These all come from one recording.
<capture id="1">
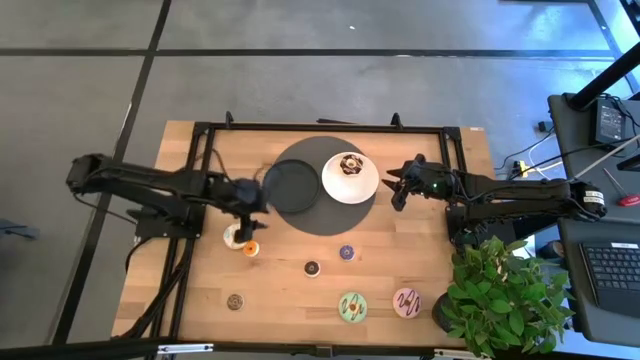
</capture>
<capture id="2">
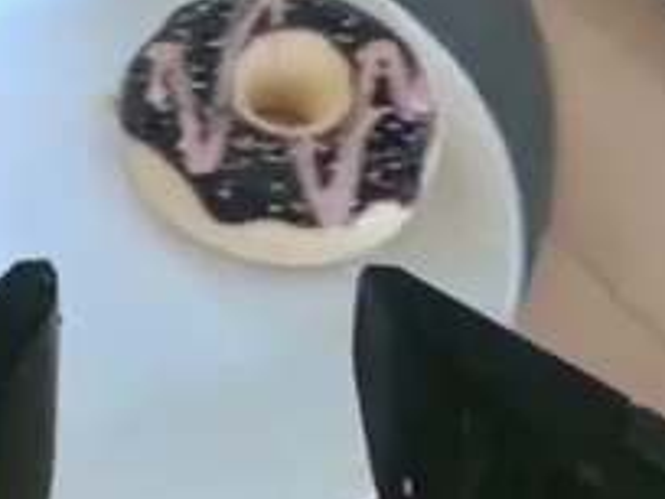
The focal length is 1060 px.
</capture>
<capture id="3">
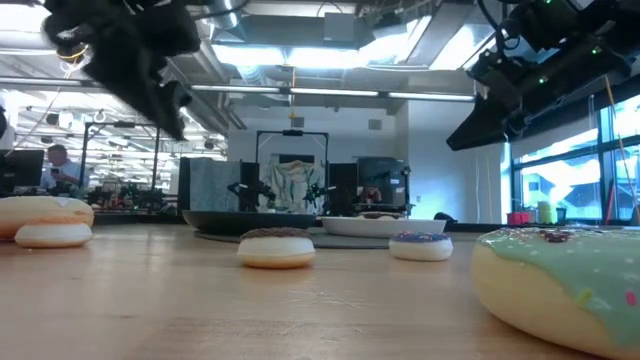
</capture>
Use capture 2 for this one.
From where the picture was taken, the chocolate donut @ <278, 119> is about 0.268 metres away.
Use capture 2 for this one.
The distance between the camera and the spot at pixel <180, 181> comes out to 0.249 metres.
